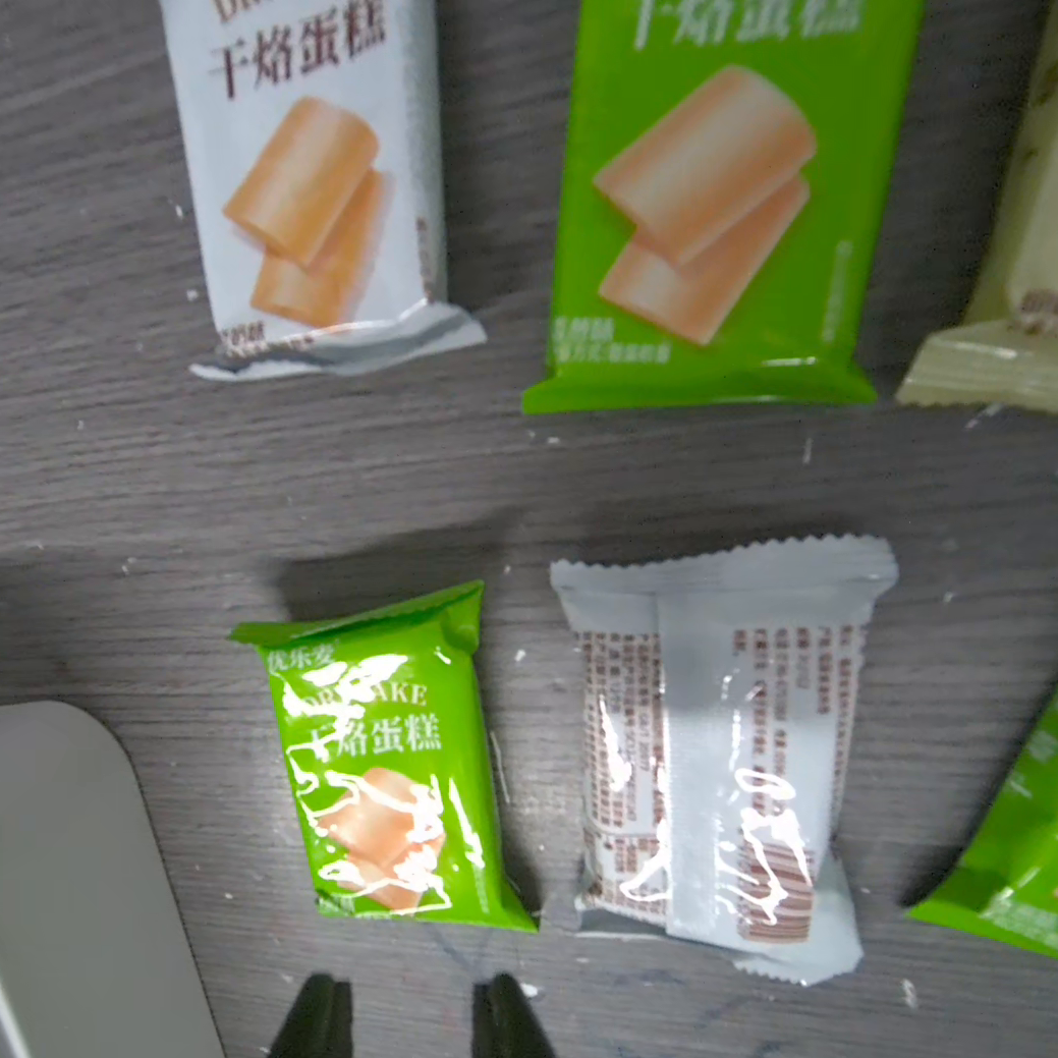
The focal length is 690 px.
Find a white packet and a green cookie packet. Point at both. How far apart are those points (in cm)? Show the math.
White packet: pixel (307, 82), depth: about 10.9 cm
Green cookie packet: pixel (734, 120), depth: about 9.6 cm
Difference in the image plane: about 6.4 cm
Depth difference = 10.9 - 9.6 = 1.3 cm
Distance = sqrt(difference in the image plane^2 + depth difference^2) = sqrt(6.4^2 + 1.3^2) = 6.5 cm
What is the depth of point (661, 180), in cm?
10.0
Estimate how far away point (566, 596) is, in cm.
12.9
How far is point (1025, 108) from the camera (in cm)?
9.5
